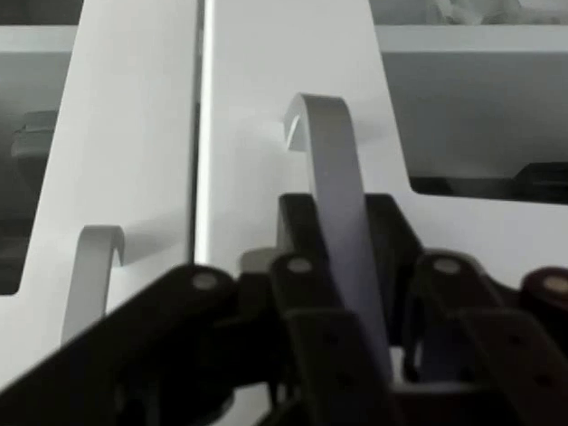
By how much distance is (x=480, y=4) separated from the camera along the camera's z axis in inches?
23.80

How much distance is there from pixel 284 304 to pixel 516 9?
563 millimetres

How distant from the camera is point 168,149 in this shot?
28.1 cm

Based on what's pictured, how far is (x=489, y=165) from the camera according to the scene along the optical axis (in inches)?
20.09

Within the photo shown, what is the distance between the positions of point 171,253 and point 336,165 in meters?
0.096

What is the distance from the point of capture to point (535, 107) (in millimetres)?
465

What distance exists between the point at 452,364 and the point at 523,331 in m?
0.012

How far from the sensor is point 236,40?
0.909 feet

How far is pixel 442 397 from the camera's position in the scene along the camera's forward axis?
0.326ft

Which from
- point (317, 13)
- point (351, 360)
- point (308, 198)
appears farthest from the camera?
point (317, 13)

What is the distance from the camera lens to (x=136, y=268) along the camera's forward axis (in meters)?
0.246

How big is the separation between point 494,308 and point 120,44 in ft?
0.845

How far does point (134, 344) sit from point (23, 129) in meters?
0.375

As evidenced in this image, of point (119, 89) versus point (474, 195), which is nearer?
point (119, 89)

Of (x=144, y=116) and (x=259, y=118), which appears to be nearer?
(x=259, y=118)

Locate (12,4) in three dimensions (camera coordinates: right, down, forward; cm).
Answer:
(-23.9, -18.3, 55.3)

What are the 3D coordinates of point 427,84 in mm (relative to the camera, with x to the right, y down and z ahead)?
(93, -85, 443)

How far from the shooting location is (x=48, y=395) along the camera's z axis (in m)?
0.090

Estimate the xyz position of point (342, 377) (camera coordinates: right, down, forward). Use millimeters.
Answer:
(8, 22, 92)

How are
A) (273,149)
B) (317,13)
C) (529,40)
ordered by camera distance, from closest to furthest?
(273,149), (317,13), (529,40)

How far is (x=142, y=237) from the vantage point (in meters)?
0.254

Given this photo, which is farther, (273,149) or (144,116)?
(144,116)

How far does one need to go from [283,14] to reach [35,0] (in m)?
0.398
